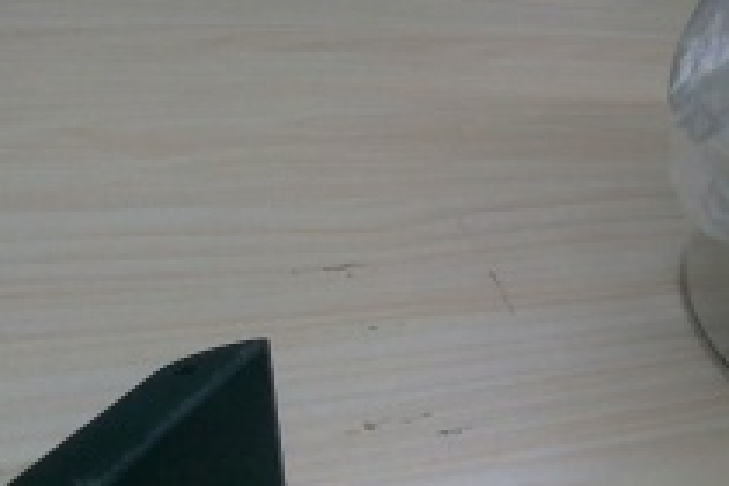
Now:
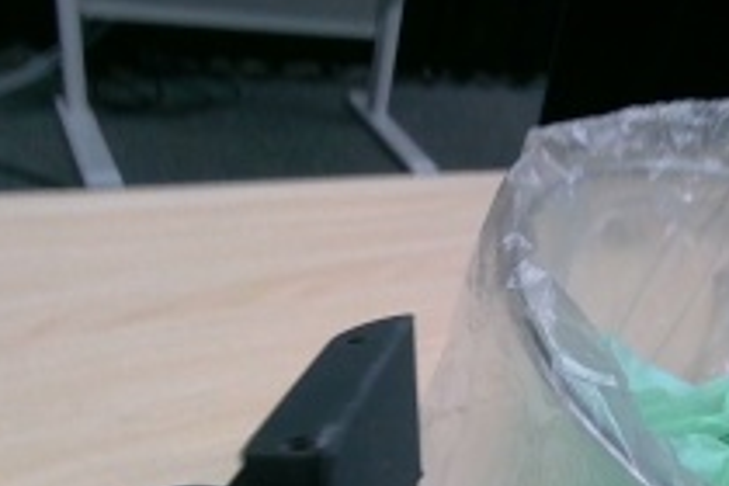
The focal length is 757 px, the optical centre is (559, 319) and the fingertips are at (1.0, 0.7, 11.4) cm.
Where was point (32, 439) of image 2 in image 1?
[205, 124]
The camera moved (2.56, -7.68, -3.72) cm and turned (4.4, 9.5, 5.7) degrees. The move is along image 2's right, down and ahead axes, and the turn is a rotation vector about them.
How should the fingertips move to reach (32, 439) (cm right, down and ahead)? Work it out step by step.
Same point in image 1: (205, 124)
Lens distortion: small
With the camera's turn undone = (205, 124) rotated by (-4.4, -9.5, -5.7) degrees = (28, 214)
Disparity in y = 214 - 439 = -225 px
Pixels from centre = 214 - 319 = -105 px
Depth = (focal length * move down - pixels from centre * move ahead) / disparity = (757 * (-7.68) - (-105) * (-3.72)) / (-225) = (-5813.76 - 390.6) / (-225) = -6204.36 / (-225) = 27.6 cm
Right of the camera ~ -19.4 cm
Down from the camera ~ 4.4 cm
Offset = (right, down, depth) - fingertips = (-19.4, 4.4, 27.6) - (1.0, 0.7, 11.4) = (-20.4, 3.7, 16.2) cm
Is that point where the fingertips would close? no
